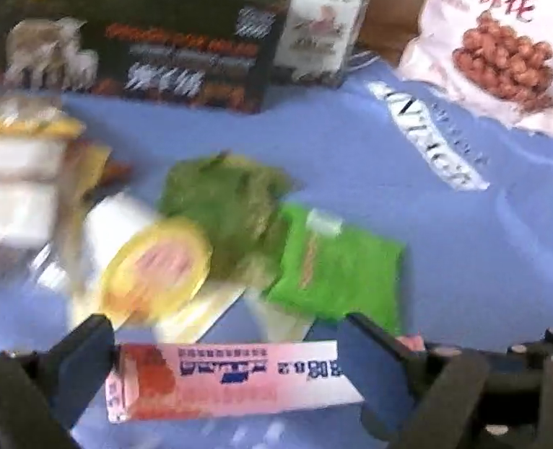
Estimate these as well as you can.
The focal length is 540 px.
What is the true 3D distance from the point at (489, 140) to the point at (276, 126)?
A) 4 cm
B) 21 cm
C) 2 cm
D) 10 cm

B) 21 cm

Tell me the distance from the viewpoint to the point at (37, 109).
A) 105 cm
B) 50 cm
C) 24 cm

C) 24 cm

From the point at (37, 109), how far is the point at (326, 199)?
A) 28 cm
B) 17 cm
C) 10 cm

B) 17 cm

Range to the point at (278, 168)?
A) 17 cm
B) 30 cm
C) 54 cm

B) 30 cm

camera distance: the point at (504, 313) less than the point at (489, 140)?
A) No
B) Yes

B) Yes

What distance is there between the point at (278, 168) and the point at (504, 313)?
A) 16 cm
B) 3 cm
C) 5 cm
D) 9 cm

A) 16 cm

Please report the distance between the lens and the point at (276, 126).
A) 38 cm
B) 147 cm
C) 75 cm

A) 38 cm

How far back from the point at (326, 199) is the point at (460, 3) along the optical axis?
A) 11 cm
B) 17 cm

B) 17 cm

